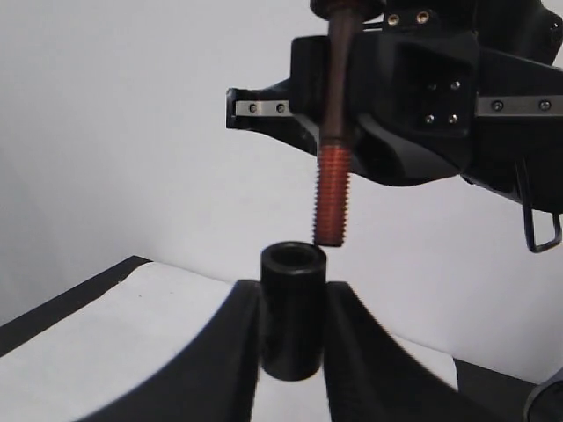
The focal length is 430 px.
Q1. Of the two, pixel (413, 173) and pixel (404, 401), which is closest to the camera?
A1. Pixel (404, 401)

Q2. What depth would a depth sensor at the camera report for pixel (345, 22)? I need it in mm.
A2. 116 millimeters

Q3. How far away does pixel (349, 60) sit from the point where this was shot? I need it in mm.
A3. 116 millimeters

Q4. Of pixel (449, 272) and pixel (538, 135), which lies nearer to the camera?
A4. Pixel (538, 135)

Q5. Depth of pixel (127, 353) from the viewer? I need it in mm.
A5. 596 millimeters

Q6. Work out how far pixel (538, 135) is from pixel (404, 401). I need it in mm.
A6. 144 millimeters

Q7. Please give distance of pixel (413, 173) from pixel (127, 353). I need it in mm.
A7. 547 millimeters

